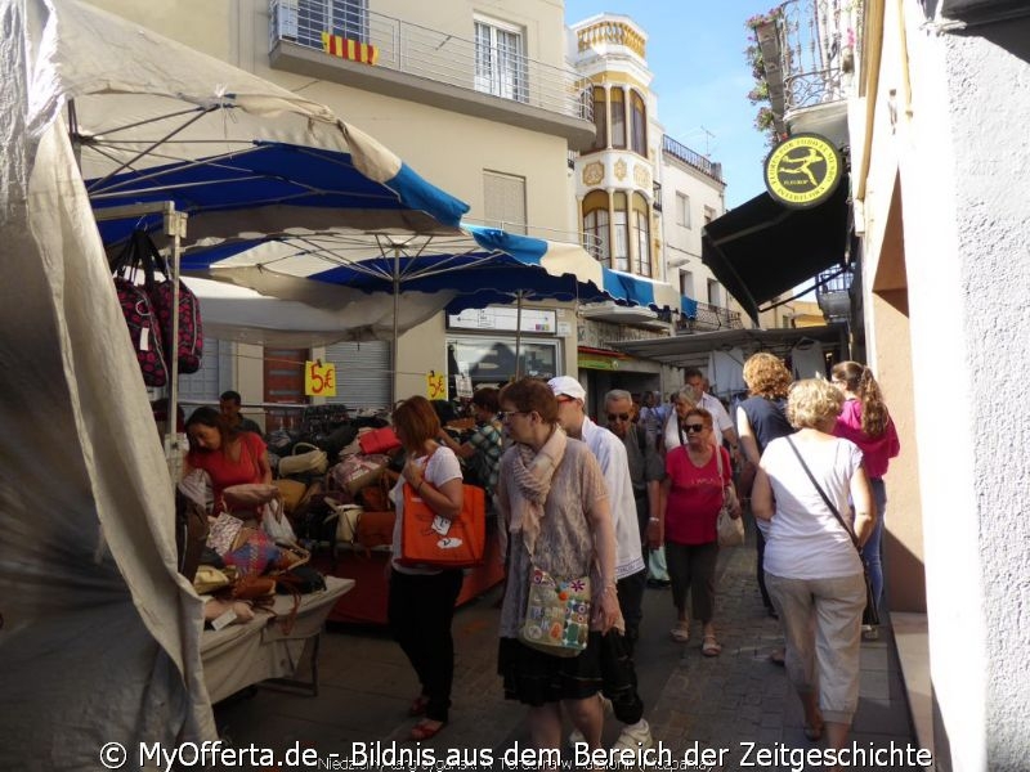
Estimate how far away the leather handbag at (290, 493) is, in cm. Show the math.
Edge pixels: (273, 484), (306, 484)
True size ~ 25.1 cm
Apparent size = 306 - 273 = 33 px
Focal length ~ 760 px
Distance from the camera = focal length * true size / apparent size = 760 * 25.1 / 33 = 578.1 cm
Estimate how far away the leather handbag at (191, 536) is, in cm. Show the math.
Edge pixels: (189, 497), (191, 583)
True size ~ 35.7 cm
Apparent size = sqrt((191 - 189)**2 + (583 - 497)**2) = 86 px
Distance from the camera = focal length * true size / apparent size = 760 * 35.7 / 86 = 315.5 cm
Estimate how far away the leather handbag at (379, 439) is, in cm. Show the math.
Edge pixels: (358, 446), (398, 438)
True size ~ 34.4 cm
Apparent size = sqrt((398 - 358)**2 + (446 - 438)**2) = 41 px
Distance from the camera = focal length * true size / apparent size = 760 * 34.4 / 41 = 637.7 cm
